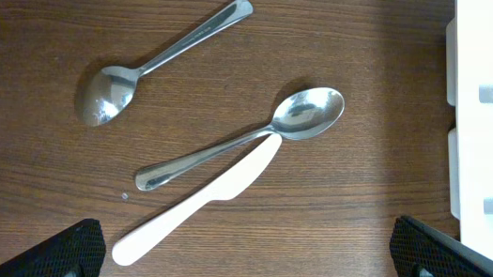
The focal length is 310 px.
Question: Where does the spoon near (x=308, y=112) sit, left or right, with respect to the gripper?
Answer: Right.

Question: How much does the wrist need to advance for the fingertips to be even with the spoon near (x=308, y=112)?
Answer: About 185 mm.

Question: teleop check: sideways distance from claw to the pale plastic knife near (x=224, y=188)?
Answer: Left: 22 mm.

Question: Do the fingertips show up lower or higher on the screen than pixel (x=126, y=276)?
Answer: Higher.

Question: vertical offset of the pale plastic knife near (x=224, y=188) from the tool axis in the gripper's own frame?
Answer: Down: 95 mm.

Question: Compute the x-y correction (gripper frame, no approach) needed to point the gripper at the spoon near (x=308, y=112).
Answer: Right: 54 mm, down: 38 mm.

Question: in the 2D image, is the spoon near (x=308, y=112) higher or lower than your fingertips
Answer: Higher.

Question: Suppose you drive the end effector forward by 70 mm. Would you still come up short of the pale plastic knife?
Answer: Yes.

